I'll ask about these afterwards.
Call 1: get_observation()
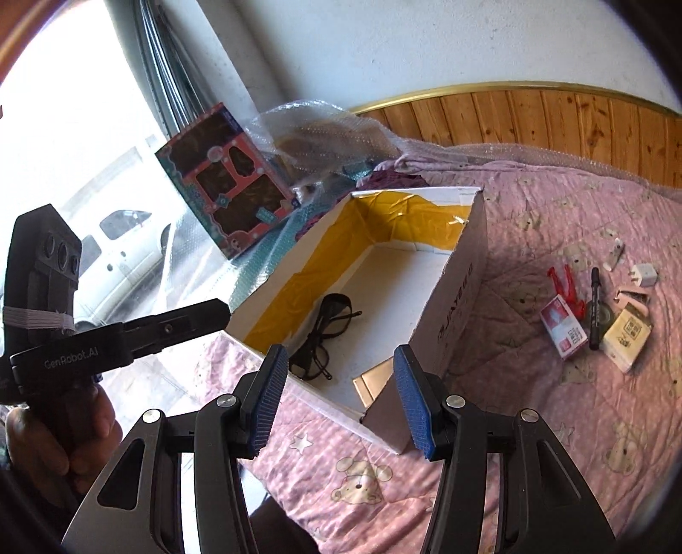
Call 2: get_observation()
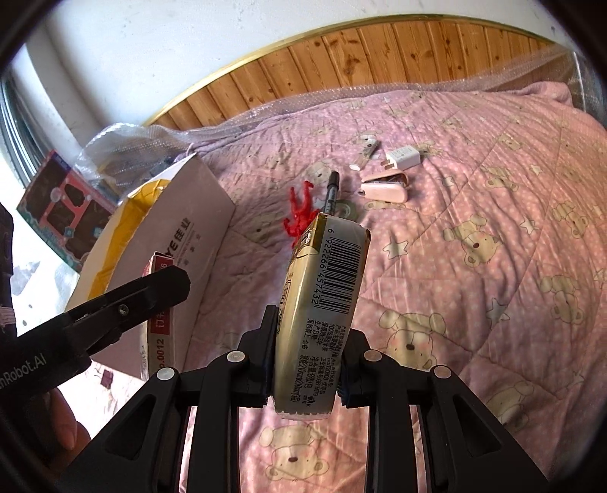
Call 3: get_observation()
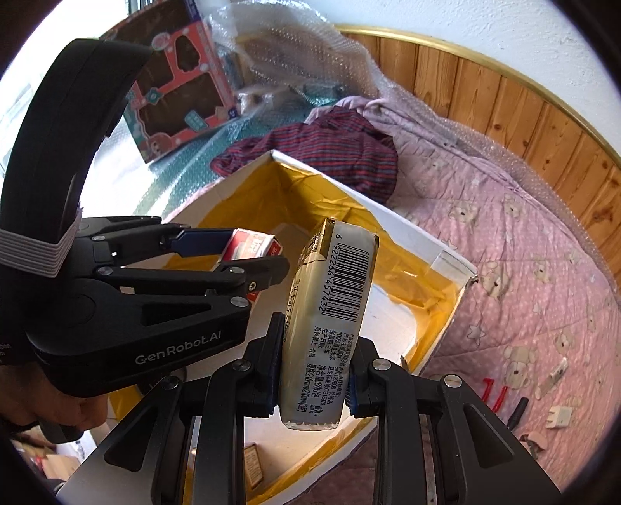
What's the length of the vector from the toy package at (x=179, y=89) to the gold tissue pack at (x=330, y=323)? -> 26.0 inches
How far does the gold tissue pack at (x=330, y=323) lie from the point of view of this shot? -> 3.1 inches
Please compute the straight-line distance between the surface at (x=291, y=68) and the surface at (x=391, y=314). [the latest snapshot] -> 24.5 inches
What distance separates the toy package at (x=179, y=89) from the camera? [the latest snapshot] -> 17.0 inches
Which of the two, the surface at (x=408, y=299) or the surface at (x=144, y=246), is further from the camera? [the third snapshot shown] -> the surface at (x=408, y=299)
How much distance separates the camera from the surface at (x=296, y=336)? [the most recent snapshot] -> 3.1 inches
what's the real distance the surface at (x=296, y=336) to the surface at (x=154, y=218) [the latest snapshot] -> 5.1 inches
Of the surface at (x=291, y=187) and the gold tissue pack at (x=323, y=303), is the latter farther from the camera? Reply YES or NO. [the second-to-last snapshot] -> NO
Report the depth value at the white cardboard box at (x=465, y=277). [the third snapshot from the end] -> 10.0 inches
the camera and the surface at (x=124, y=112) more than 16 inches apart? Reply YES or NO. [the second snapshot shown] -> YES
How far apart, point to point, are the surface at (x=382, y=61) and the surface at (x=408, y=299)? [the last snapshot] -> 20.6 inches
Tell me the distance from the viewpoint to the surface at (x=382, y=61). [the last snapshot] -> 15.4 inches
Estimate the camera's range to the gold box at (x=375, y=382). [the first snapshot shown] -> 9.6 inches
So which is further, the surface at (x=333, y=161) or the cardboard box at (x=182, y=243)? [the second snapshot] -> the surface at (x=333, y=161)
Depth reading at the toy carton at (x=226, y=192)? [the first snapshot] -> 29.4 inches
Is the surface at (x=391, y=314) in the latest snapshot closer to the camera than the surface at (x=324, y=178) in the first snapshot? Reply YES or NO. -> YES
